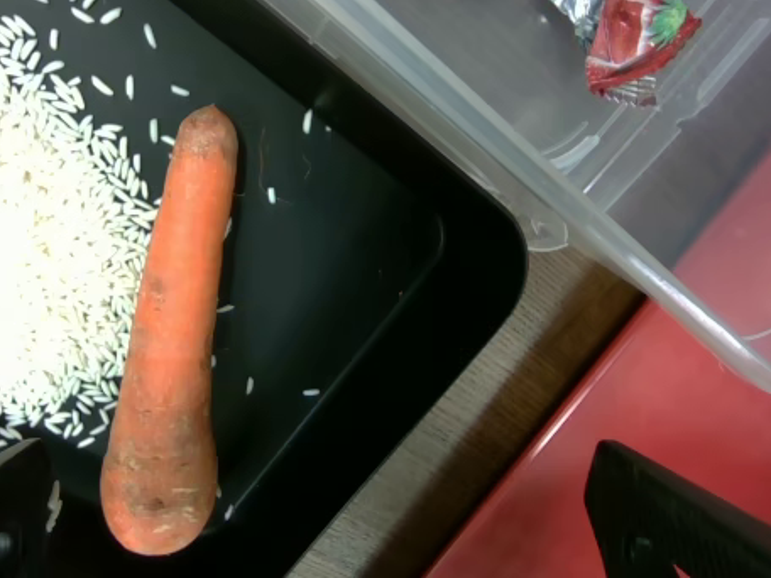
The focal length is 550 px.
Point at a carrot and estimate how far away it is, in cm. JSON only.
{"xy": [158, 484], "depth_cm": 17.0}
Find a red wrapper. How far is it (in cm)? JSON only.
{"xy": [650, 22], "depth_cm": 15.7}
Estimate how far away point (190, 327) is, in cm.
16.7
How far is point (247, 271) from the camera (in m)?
0.19
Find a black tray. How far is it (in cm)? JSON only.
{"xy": [376, 267], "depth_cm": 19.7}
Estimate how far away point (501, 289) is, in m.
0.17
